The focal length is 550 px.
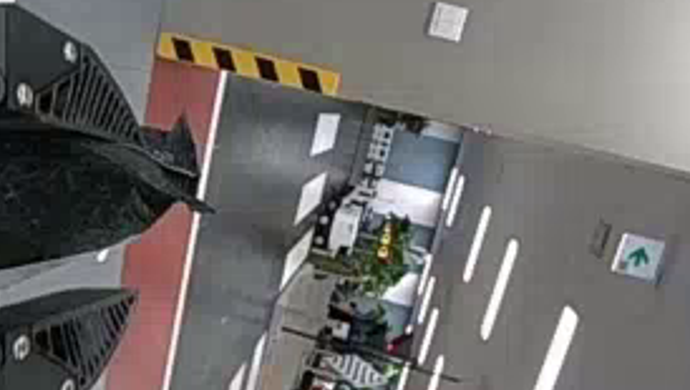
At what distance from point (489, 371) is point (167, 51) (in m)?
4.412

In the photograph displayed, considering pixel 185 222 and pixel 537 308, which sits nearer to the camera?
pixel 185 222

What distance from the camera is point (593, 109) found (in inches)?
81.61

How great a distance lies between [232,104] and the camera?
3319 millimetres

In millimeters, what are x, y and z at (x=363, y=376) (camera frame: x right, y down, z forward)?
(265, 2665, 7900)

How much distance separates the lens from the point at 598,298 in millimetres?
3713

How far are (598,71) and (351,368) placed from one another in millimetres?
6642

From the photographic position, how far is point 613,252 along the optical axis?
11.811 ft

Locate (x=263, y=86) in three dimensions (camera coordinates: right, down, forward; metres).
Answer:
(-0.565, -0.737, 3.732)

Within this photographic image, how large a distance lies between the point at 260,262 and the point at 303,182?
1144 millimetres

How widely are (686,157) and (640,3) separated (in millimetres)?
576

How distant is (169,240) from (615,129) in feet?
7.608

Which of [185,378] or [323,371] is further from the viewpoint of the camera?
[323,371]

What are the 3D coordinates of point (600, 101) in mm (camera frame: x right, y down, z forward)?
(932, -340, 2067)

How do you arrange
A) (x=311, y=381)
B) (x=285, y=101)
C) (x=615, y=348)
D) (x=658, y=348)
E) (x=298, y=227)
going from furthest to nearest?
1. (x=311, y=381)
2. (x=298, y=227)
3. (x=285, y=101)
4. (x=615, y=348)
5. (x=658, y=348)

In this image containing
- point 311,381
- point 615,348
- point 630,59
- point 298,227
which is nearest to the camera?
point 630,59

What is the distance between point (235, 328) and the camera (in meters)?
4.601

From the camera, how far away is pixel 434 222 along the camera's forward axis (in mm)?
7793

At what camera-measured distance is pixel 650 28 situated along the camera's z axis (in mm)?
2024

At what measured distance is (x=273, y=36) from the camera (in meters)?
2.178

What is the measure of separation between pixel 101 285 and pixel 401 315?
20.373 ft

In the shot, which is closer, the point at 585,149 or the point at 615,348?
the point at 585,149

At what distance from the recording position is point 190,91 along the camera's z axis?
2.969m
